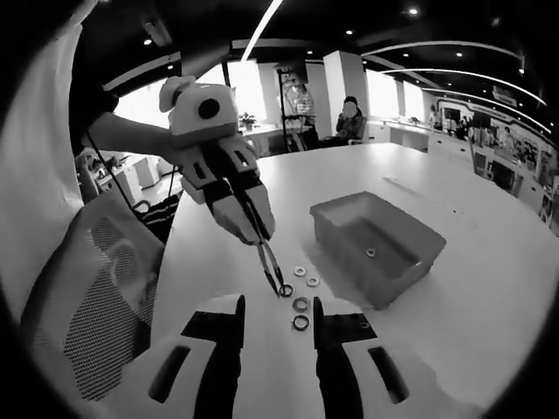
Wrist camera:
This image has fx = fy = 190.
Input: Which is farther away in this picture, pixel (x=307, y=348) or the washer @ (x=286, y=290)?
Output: The washer @ (x=286, y=290).
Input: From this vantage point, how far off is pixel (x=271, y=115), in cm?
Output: Looks like 375.0 centimeters.
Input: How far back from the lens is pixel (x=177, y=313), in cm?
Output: I'd estimate 17.5 centimeters.
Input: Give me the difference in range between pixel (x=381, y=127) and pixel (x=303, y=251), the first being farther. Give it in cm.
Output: Depth difference is 235.2 centimeters.
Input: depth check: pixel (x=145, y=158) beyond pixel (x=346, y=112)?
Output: Yes
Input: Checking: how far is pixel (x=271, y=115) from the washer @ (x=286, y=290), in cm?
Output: Around 423.4 centimeters, point to point.
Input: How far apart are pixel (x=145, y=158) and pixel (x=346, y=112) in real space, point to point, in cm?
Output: Close to 377.9 centimeters.
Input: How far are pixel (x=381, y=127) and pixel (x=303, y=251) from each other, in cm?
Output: About 330.0 centimeters, straight-line.
